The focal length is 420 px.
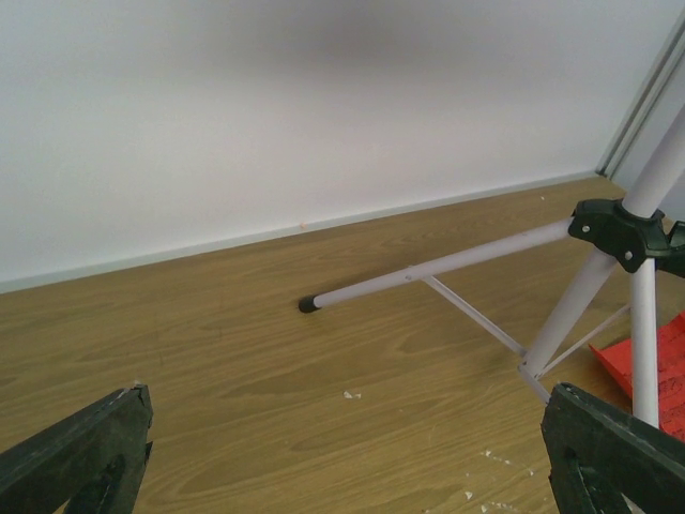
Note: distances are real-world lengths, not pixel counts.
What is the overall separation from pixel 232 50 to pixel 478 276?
40.5 centimetres

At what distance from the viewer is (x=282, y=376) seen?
0.432 metres

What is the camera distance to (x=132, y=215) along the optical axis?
521mm

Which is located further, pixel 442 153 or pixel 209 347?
pixel 442 153

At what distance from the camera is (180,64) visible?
16.99 inches

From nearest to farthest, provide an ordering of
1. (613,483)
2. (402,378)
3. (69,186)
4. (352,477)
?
(613,483) → (352,477) → (402,378) → (69,186)

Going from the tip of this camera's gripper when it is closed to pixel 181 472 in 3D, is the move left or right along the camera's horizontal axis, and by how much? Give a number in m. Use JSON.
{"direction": "left", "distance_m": 0.137}

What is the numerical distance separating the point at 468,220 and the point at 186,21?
46.3cm

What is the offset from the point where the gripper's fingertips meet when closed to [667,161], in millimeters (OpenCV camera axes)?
(194, -94, 153)

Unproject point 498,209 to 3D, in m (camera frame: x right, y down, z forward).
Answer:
(0.258, -0.085, 0.687)

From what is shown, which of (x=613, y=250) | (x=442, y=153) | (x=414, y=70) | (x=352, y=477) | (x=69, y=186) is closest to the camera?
(x=613, y=250)

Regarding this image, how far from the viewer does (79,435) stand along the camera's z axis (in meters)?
0.071

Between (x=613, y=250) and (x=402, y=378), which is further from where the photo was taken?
(x=402, y=378)

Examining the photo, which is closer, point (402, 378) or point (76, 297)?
point (402, 378)

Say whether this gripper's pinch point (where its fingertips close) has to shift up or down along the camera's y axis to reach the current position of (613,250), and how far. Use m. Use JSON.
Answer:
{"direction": "up", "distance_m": 0.042}

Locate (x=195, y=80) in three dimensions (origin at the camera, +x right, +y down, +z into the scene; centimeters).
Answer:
(-15.6, -19.3, 44.7)

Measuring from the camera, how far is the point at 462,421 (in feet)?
1.341

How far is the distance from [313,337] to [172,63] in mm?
324

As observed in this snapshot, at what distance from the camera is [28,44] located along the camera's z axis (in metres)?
0.374

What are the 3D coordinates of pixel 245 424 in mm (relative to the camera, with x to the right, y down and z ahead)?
(-89, 153, 392)

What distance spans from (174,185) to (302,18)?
0.799 feet

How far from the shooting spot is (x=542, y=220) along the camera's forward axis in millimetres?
672

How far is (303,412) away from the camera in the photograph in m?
0.404

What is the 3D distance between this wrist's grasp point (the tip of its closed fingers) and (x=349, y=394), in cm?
34.1

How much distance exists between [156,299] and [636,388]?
468mm

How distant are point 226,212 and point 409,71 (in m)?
0.304

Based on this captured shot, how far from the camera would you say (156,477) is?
352 mm
